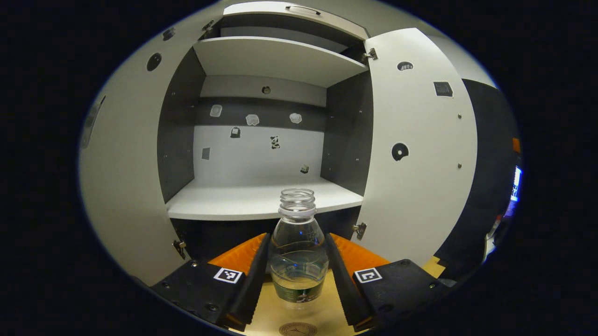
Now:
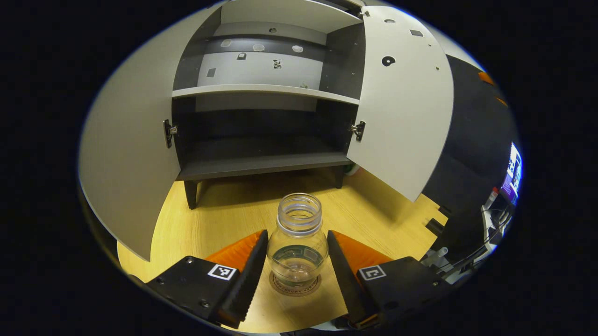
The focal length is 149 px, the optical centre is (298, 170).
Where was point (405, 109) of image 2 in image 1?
[408, 221]
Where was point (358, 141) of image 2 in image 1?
[358, 239]
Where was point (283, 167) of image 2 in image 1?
hidden
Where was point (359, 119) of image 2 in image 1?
[361, 220]
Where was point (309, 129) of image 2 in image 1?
hidden
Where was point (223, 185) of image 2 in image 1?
hidden
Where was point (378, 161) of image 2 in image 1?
hidden
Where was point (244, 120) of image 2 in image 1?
hidden
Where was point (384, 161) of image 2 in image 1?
hidden
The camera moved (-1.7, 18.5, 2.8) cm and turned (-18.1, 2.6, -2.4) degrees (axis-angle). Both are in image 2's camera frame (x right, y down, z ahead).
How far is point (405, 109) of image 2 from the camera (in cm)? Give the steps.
Same point in image 1: (408, 221)
Lens distortion: too large to triangulate
Depth ≈ 21.9 cm
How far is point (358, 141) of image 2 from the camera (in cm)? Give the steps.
Same point in image 1: (358, 239)
Lens distortion: too large to triangulate
Depth ≈ 35.3 cm
